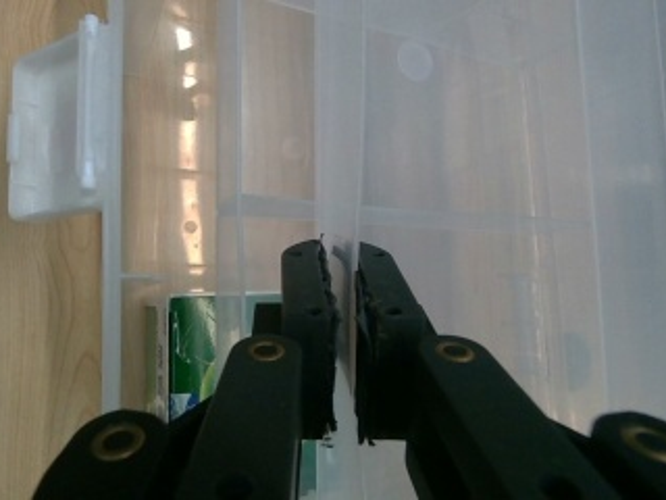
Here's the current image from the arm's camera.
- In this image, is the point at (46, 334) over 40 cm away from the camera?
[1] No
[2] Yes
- 1
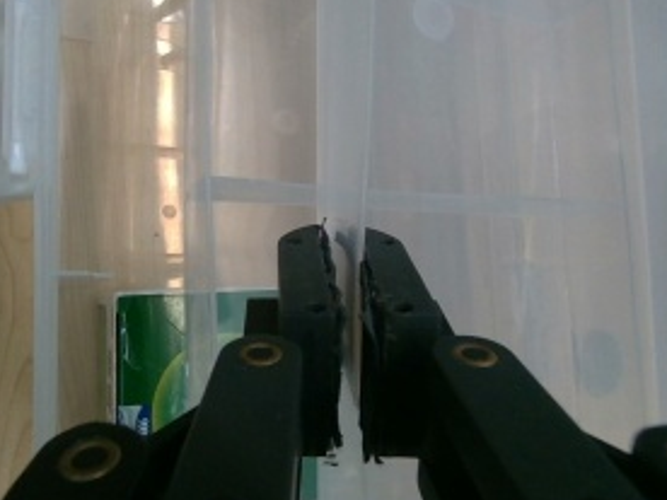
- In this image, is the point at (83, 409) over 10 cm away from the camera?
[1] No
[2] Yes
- 2
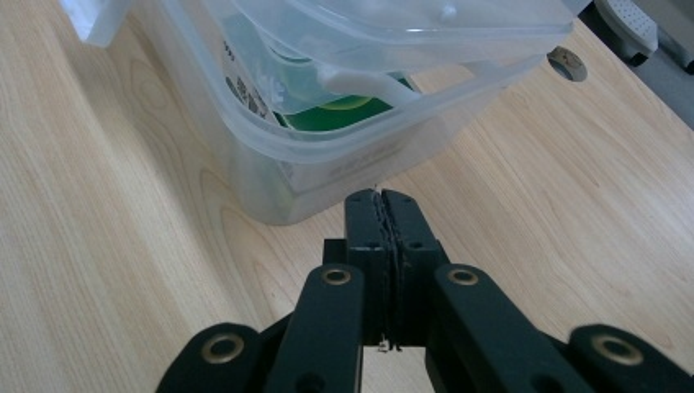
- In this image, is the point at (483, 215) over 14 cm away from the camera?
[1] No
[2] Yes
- 2
